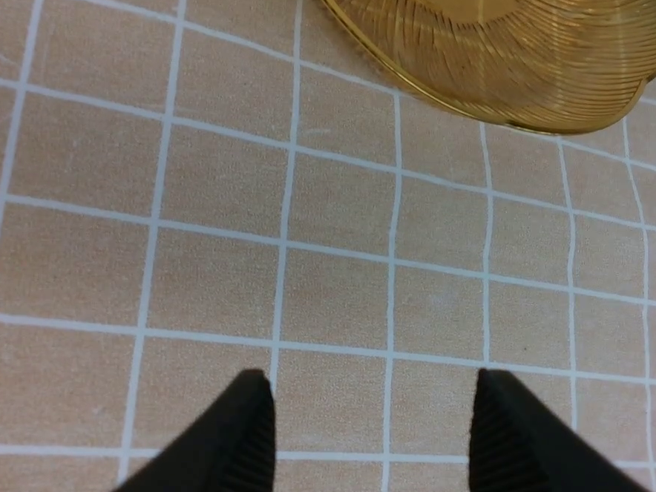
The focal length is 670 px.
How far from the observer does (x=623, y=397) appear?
1.018ft

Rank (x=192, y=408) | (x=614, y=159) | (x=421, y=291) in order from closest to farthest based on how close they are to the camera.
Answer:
(x=192, y=408) < (x=421, y=291) < (x=614, y=159)

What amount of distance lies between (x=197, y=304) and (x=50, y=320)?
4.6cm

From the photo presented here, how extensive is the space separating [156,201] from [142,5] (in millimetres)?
75

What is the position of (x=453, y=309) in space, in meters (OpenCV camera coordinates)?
(0.053, 0.027, 0.281)

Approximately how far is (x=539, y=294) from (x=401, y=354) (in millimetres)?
81

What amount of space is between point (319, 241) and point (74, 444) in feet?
0.359

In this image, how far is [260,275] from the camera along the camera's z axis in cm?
24.8

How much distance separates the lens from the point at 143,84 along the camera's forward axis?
0.805 feet

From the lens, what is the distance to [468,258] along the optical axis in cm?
29.0

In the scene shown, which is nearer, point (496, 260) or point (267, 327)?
point (267, 327)

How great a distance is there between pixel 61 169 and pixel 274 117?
3.18 inches

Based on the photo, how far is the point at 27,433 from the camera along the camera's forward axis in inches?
8.11

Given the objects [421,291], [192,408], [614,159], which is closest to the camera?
[192,408]

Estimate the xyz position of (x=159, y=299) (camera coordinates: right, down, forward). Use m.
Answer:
(-0.057, 0.018, 0.231)

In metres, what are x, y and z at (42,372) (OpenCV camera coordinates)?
(-0.087, 0.039, 0.211)

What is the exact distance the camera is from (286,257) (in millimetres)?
254

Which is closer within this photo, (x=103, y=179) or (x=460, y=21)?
(x=103, y=179)

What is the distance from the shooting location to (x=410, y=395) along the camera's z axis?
0.263 m

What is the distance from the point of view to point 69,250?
22.2 centimetres

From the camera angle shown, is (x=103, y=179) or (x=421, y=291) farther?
(x=421, y=291)

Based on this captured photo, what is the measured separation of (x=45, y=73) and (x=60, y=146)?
0.026 meters

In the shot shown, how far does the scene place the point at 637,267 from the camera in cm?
33.6
